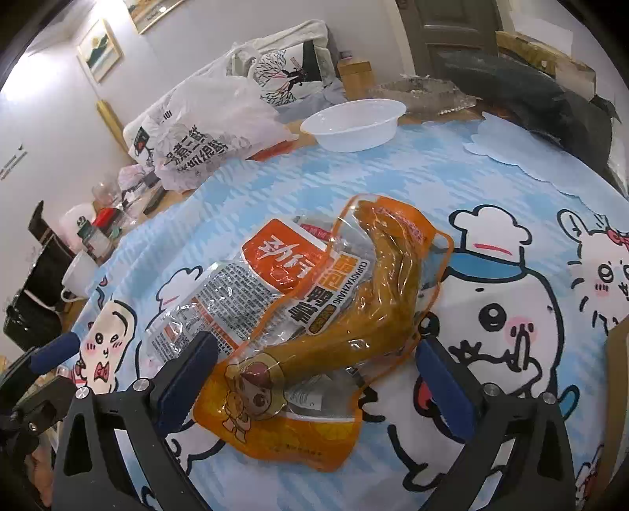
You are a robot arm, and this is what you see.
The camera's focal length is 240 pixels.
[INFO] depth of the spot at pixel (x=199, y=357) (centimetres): 8.9
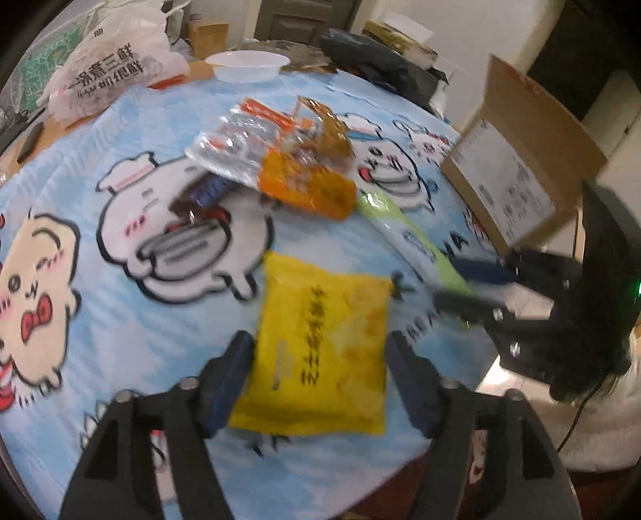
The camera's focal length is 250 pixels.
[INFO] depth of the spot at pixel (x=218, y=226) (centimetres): 15.4
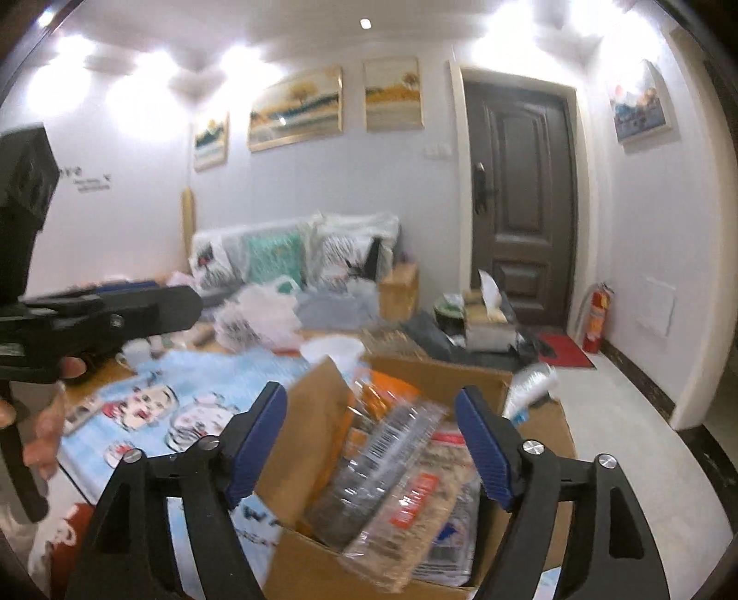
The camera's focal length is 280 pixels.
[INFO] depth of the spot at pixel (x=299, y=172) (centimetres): 183.1
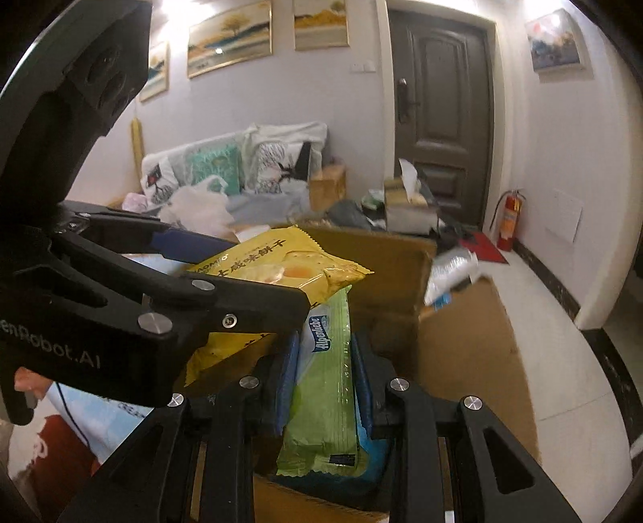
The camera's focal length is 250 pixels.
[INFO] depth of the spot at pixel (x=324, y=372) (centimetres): 10.0
